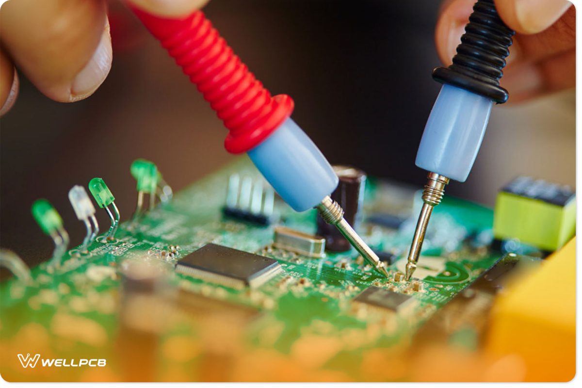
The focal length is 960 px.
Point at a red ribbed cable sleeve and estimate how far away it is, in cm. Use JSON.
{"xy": [221, 78], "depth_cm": 14.9}
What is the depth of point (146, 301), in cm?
14.4
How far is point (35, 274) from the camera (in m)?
0.15
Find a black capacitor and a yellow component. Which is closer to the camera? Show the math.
Black capacitor: at (347, 203), depth ≈ 18.3 cm
Yellow component: at (540, 319), depth ≈ 14.4 cm
Comparison: 14.4 < 18.3
Closer: yellow component
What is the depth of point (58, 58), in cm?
16.2
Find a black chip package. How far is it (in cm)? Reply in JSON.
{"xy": [228, 267], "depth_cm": 15.8}
